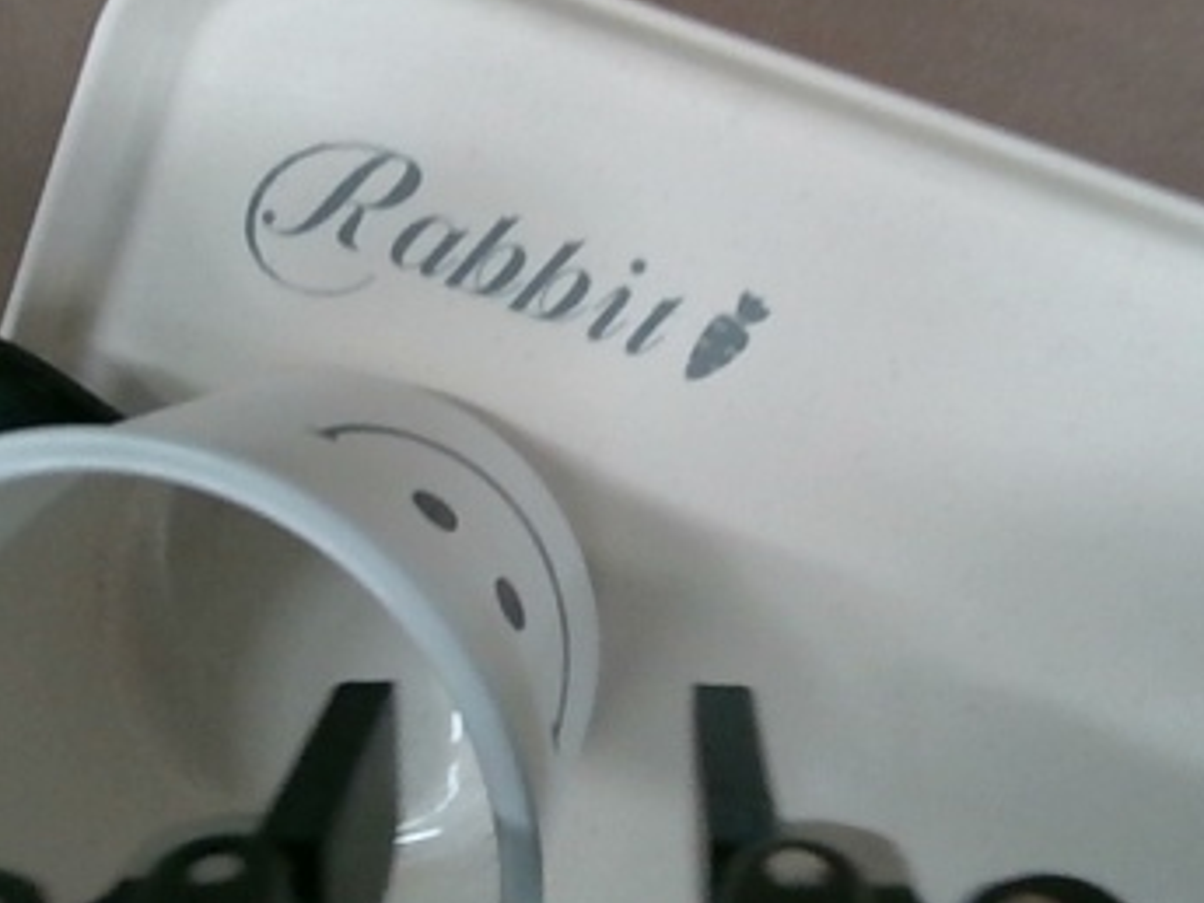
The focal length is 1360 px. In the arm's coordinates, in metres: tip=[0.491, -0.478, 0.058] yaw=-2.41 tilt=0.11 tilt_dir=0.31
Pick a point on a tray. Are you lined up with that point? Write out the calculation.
Tray: at (1177, 456)
Spot straight below the gripper: (538, 807)
Gap right in the picture ≈ 0.092 m
Gap up in the picture ≈ 0.034 m
Picture right, in the arm's axes = (cos(yaw), sin(yaw)) = (cos(-2.41), sin(-2.41)) = (-0.744, -0.668)
Picture up, in the arm's axes = (-sin(yaw), cos(yaw)) = (0.668, -0.744)
Move = gap right · picture right + gap up · picture up = 0.092 · (-0.744, -0.668) + 0.034 · (0.668, -0.744) = (-0.046, -0.087) m
Goal = tip + move = (0.491, -0.478) + (-0.046, -0.087) = (0.445, -0.565) m
Length of the move = √((-0.046)² + (-0.087)²) = 0.098 m
Lined up (within 0.02 m)? 0.098 ≥ 0.02, so no
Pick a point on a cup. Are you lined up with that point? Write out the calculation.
Cup: at (120, 628)
Spot straight below the gripper: (538, 807)
Gap right in the picture ≈ -0.080 m
Gap up in the picture ≈ 0.005 m
Picture right, in the arm's axes = (cos(yaw), sin(yaw)) = (cos(-2.41), sin(-2.41)) = (-0.744, -0.668)
Picture up, in the arm's axes = (-sin(yaw), cos(yaw)) = (0.668, -0.744)
Move = gap right · picture right + gap up · picture up = -0.080 · (-0.744, -0.668) + 0.005 · (0.668, -0.744) = (0.063, 0.050) m
Goal = tip + move = (0.491, -0.478) + (0.063, 0.050) = (0.554, -0.428) m
Length of the move = √(0.063² + 0.050²) = 0.080 m
Lined up (within 0.02 m)? 0.080 ≥ 0.02, so no
